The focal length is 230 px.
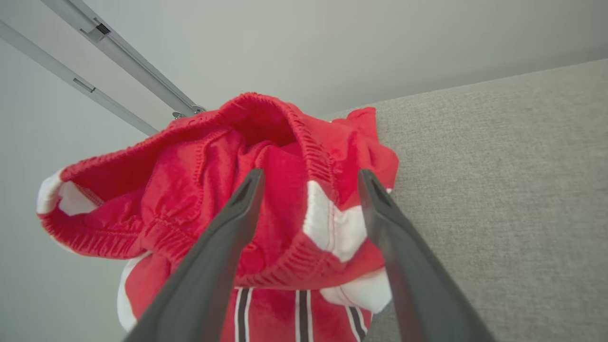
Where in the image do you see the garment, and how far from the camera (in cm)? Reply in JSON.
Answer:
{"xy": [199, 189], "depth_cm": 13.4}

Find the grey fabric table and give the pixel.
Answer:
(498, 189)

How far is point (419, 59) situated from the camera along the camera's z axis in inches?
17.18

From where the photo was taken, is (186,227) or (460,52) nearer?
(186,227)

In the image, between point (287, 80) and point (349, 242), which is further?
point (287, 80)

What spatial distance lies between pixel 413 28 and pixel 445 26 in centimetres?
5.2

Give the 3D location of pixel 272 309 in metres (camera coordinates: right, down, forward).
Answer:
(-0.016, 0.076, 0.119)

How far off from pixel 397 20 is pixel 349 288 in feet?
1.40

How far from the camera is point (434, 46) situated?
0.41 meters

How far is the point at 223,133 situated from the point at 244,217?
82 millimetres

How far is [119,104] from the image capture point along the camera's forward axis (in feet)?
1.62

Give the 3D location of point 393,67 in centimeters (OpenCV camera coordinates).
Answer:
(17.6, -19.1, 45.8)

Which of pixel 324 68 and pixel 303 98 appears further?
pixel 303 98

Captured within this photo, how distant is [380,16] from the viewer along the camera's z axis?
382 mm

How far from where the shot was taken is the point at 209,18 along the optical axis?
42.2 cm

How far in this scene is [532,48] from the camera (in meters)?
0.38

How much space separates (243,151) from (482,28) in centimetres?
45.7

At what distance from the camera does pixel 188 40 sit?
0.47 m

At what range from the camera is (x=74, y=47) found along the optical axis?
0.43 m
